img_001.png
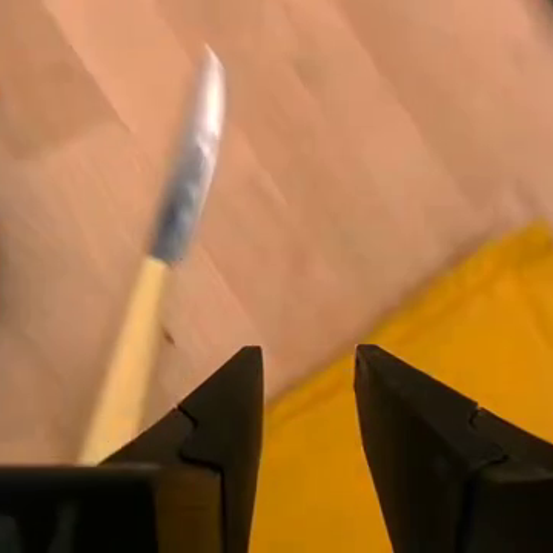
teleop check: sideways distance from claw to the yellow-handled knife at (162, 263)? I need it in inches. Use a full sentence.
To be in line with the yellow-handled knife at (162, 263), the fingertips should slide 2.1 inches to the left.

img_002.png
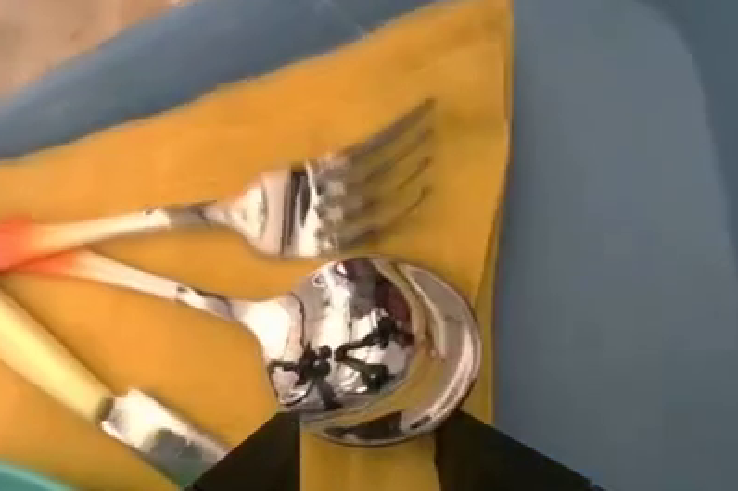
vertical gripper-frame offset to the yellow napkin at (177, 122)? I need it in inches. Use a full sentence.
The up/down offset of the yellow napkin at (177, 122) from the tool axis, in the gripper's frame, is 2.0 inches up.

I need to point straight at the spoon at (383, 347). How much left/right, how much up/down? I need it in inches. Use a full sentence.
The end effector points straight at the spoon at (383, 347) after shifting 0.2 inches to the right and 0.4 inches up.

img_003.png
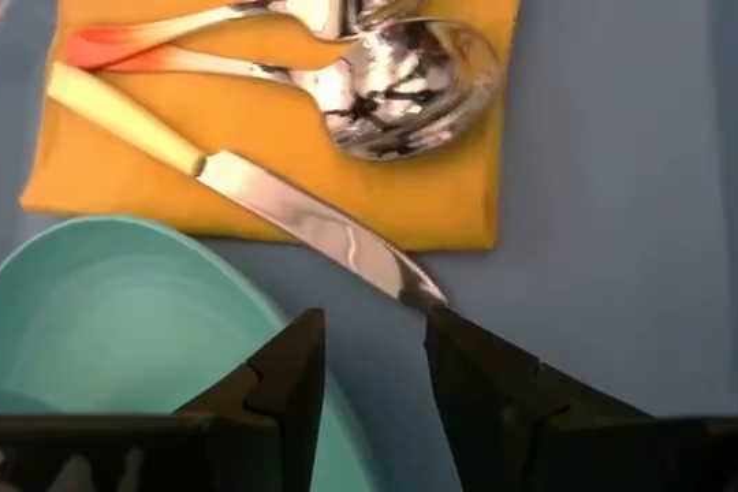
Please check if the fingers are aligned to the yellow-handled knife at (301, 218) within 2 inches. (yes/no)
Yes.

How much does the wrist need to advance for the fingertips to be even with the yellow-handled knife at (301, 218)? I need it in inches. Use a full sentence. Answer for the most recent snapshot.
The axial distance from the jaws to the yellow-handled knife at (301, 218) is 1.8 inches.

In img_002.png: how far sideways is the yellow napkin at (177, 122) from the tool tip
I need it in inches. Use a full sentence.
The lateral shift required before the jaws line up with the yellow napkin at (177, 122) is 2.0 inches to the left.

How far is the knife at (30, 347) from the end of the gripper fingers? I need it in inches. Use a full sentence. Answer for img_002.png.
The Euclidean distance from the gripper fingertips to the knife at (30, 347) is 4.9 inches.

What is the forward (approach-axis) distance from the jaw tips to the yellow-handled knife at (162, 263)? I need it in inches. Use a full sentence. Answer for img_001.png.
Counting only the direction the gripper points, the yellow-handled knife at (162, 263) is ahead of the jaw tips by 4.2 inches.

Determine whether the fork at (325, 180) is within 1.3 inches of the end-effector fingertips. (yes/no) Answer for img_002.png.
No.

